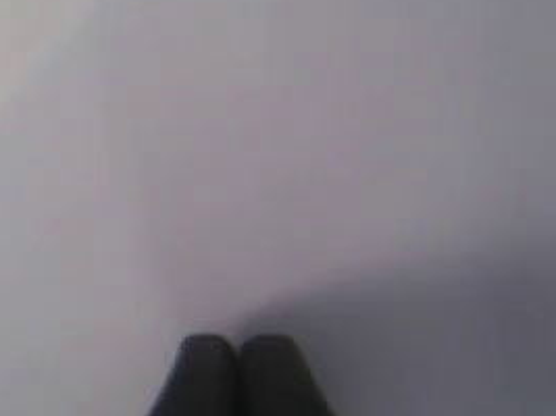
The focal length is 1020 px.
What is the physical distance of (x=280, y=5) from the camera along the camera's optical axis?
11.5cm

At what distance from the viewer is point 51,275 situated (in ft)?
0.390

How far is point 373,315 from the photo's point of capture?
0.122 m

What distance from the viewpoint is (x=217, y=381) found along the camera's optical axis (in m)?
0.104

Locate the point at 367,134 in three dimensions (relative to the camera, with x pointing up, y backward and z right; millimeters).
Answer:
(9, -118, 10)

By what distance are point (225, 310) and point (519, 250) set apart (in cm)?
3.5

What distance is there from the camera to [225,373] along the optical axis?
0.349 feet

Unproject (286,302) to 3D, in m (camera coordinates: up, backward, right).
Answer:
(-0.011, -0.121, 0.001)

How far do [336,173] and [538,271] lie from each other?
0.026 metres

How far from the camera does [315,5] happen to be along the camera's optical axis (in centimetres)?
11.5

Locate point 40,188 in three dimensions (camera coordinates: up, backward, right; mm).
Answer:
(2, -117, -27)

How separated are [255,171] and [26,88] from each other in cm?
2.8

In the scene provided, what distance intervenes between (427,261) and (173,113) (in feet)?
0.112

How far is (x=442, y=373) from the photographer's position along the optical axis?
123 mm

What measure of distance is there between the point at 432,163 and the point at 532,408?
0.031 meters

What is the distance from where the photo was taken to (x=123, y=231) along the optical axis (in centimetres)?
11.8

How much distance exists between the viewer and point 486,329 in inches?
4.82

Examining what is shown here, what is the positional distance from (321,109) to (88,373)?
0.136ft
